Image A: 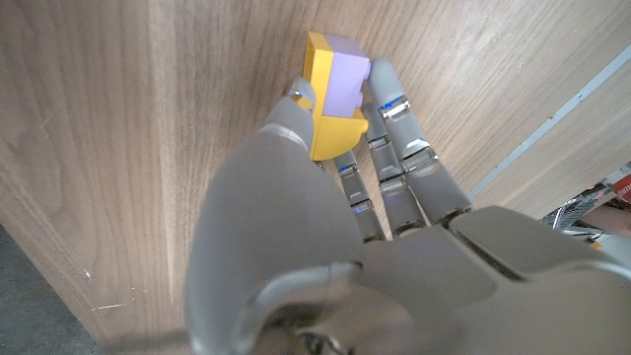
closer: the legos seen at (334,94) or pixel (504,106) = legos seen at (334,94)
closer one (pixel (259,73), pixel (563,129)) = pixel (259,73)
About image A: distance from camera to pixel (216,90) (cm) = 14
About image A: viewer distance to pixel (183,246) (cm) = 24
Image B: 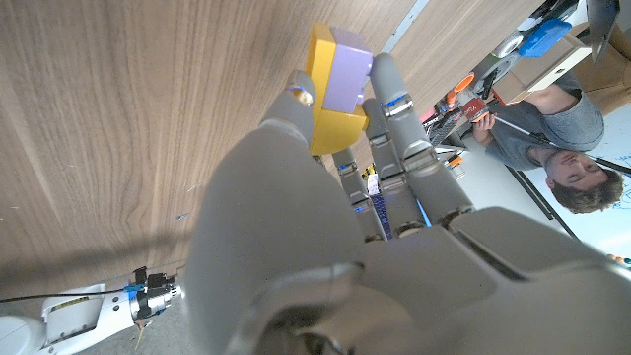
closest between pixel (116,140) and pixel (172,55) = pixel (172,55)
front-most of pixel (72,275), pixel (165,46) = pixel (165,46)
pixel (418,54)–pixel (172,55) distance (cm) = 34
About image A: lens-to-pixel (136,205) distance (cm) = 19
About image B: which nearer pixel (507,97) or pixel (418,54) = pixel (418,54)
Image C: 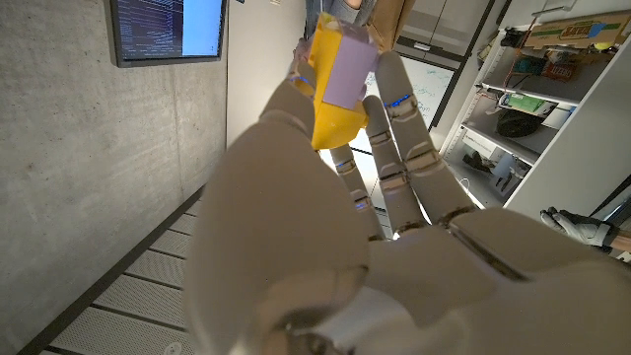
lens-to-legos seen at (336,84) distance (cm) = 12
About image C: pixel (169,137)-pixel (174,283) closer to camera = pixel (174,283)
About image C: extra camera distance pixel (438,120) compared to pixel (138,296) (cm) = 58
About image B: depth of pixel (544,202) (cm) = 143
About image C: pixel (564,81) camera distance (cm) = 144
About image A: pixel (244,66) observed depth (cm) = 13
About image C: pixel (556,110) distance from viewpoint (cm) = 114
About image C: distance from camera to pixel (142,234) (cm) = 155
